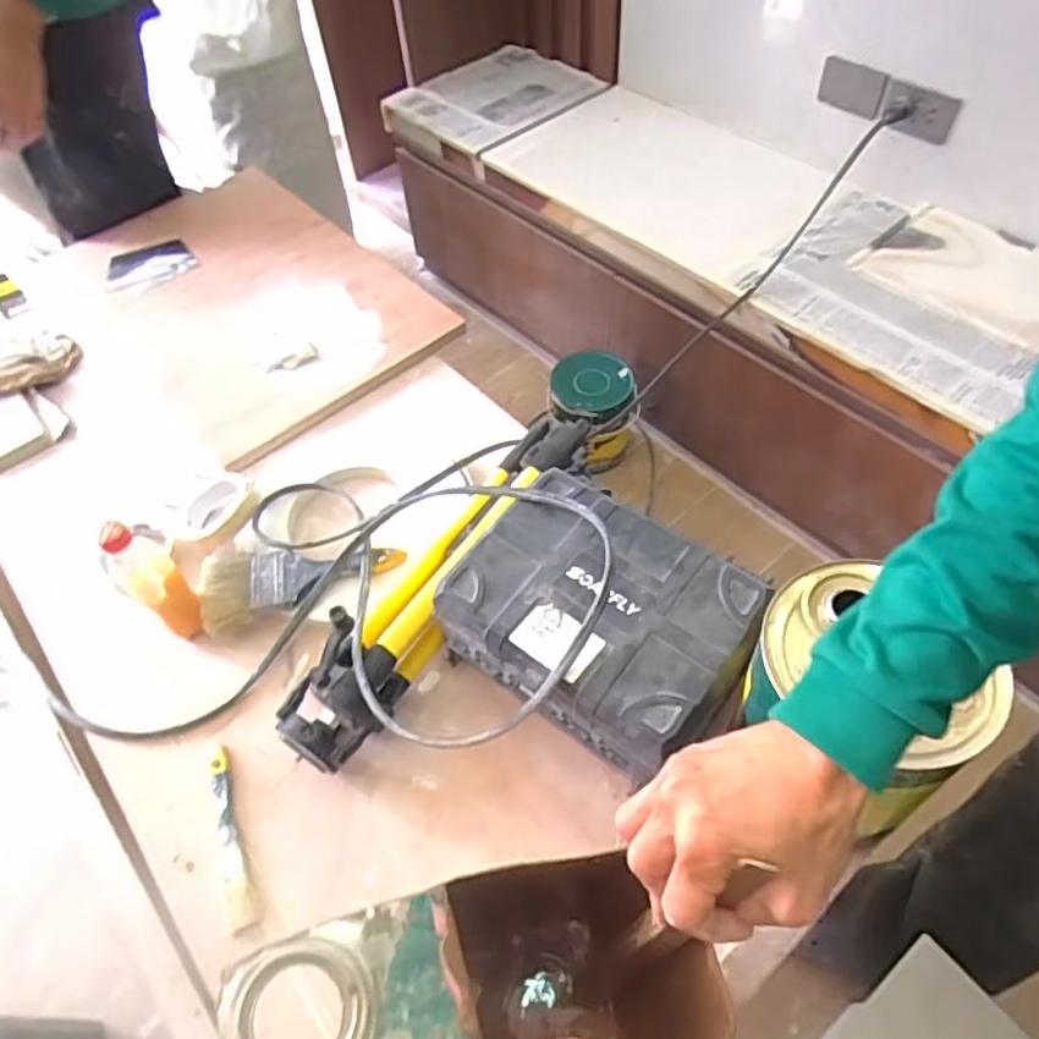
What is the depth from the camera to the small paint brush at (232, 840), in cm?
66.6
